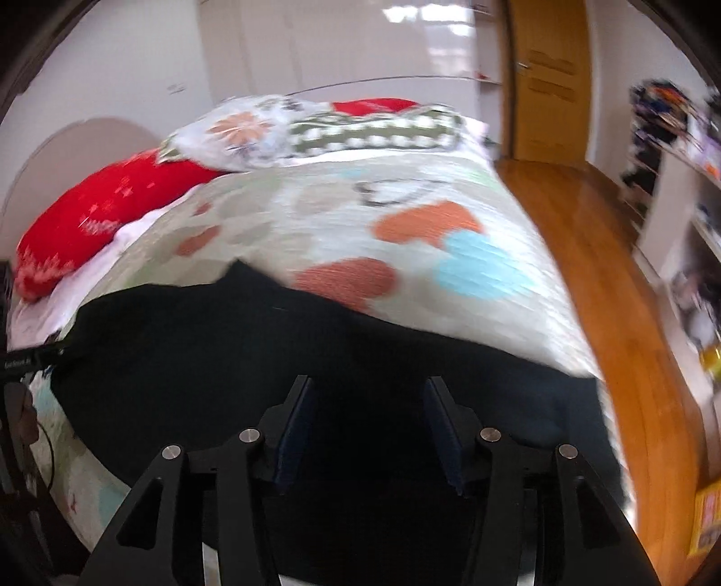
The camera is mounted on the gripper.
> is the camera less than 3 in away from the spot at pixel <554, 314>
no
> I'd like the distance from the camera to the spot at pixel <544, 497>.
2.1 in
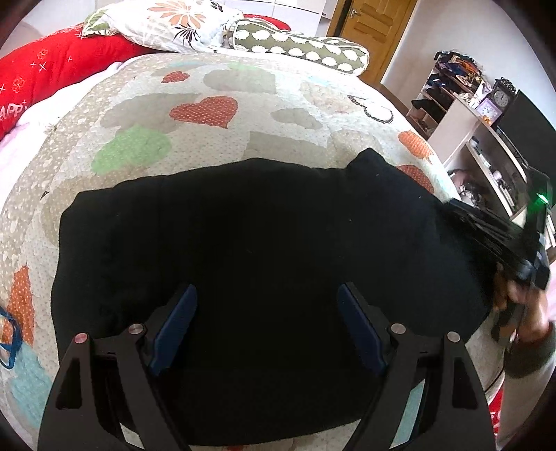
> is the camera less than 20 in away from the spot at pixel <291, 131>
yes
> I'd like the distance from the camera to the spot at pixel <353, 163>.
8.1 in
